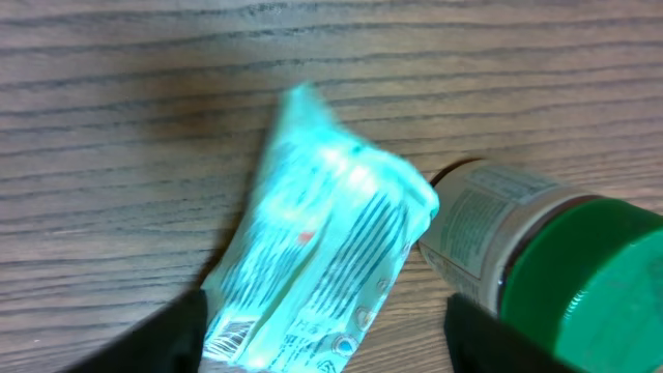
Question: Determine whether the surface at (x=467, y=178) is positioned farther from the camera than the surface at (x=486, y=252).
(a) No (b) Yes
Answer: (b) Yes

Question: Range to the surface at (x=185, y=335)?
(a) 0.135 metres (b) 0.406 metres (c) 0.078 metres (d) 0.234 metres
Answer: (c) 0.078 metres

Question: Would the surface at (x=277, y=35) be more than 0.05 metres from the camera in this shot?
(a) Yes (b) No
Answer: (a) Yes

Question: Please tell me the depth of the surface at (x=73, y=351) as seen from the camera.
(a) 0.255 metres (b) 0.146 metres
Answer: (b) 0.146 metres

Question: Range to the surface at (x=103, y=34)?
(a) 0.225 metres (b) 0.115 metres
Answer: (b) 0.115 metres

